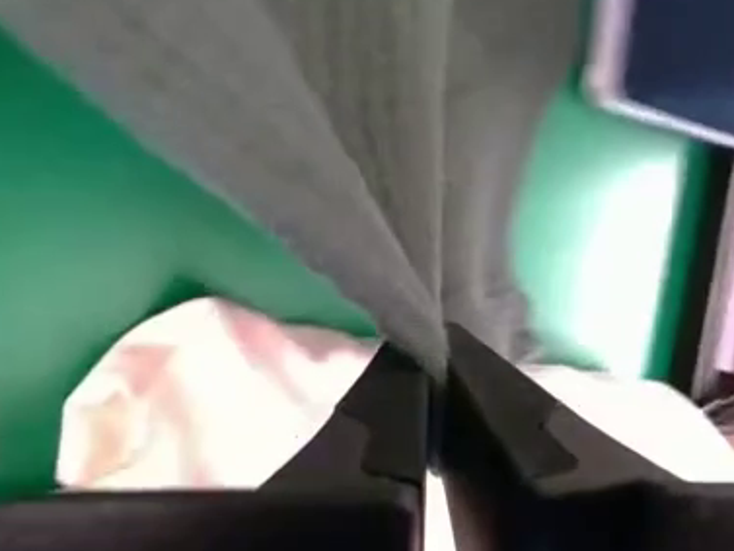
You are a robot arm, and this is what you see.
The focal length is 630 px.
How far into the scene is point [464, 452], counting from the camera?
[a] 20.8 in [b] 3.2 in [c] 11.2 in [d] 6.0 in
[b] 3.2 in

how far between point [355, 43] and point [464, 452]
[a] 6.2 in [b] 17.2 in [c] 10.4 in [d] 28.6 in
[a] 6.2 in

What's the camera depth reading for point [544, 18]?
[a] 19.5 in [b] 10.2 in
[b] 10.2 in

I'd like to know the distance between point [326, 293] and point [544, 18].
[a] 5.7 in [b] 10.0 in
[a] 5.7 in

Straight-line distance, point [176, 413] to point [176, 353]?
0.7 in

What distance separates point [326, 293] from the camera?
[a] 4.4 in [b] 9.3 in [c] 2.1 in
[b] 9.3 in

